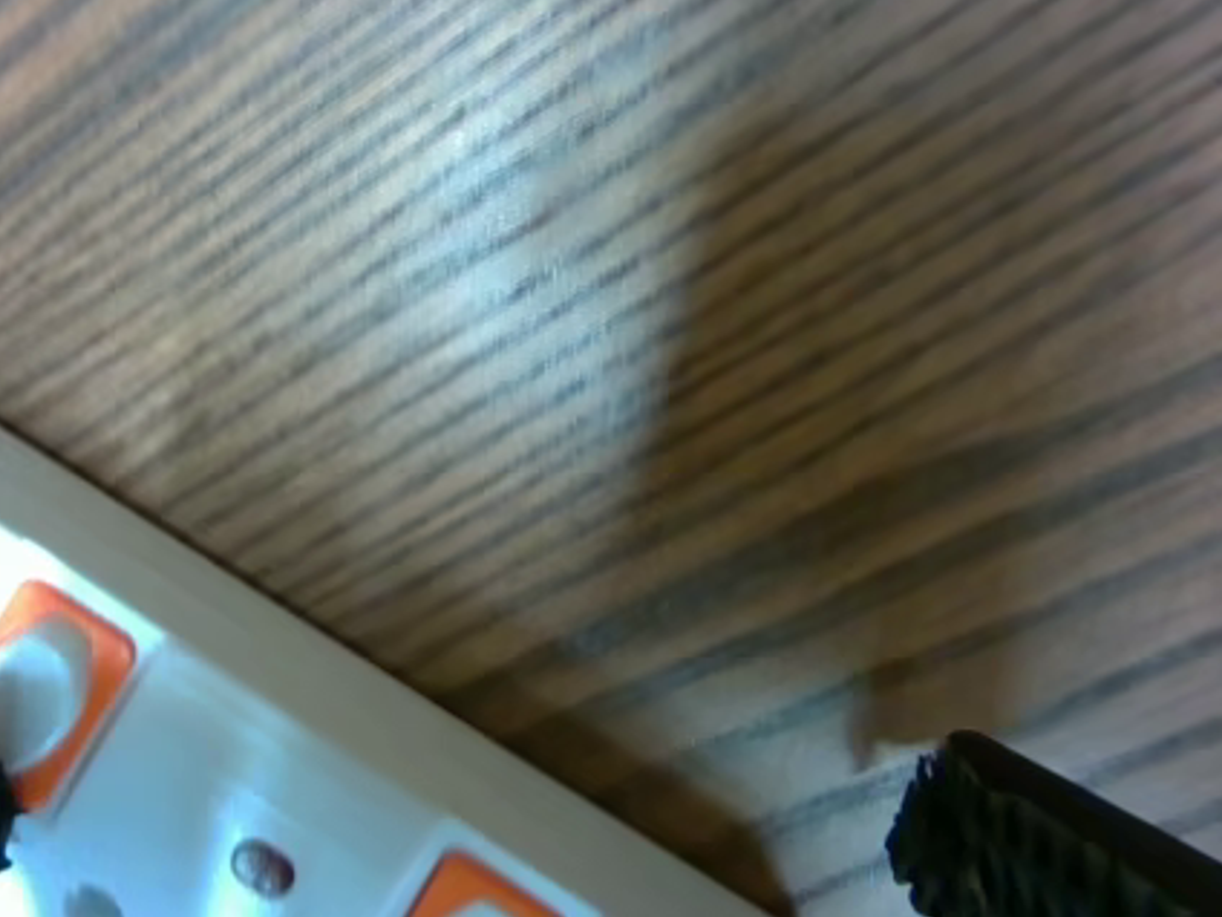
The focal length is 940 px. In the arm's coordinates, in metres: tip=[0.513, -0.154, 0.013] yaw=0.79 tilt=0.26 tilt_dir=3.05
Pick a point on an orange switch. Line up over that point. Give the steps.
Orange switch: at (36, 684)
Going straight down, the gripper lands at: (502, 687)
Gap right in the picture ≈ -0.047 m
Gap up in the picture ≈ 0.007 m
Picture right, in the arm's axes = (cos(yaw), sin(yaw)) = (cos(0.79), sin(0.79)) = (0.704, 0.710)
Picture up, in the arm's axes = (-sin(yaw), cos(yaw)) = (-0.710, 0.704)
Move = gap right × picture right + gap up × picture up = -0.047 × (0.704, 0.710) + 0.007 × (-0.710, 0.704) = (-0.038, -0.028) m
Goal = tip + move = (0.513, -0.154) + (-0.038, -0.028) = (0.475, -0.182) m
Length of the move = √((-0.038)² + (-0.028)²) = 0.047 m
Lined up before moving (within 0.02 m)? 0.047 ≥ 0.02, so no
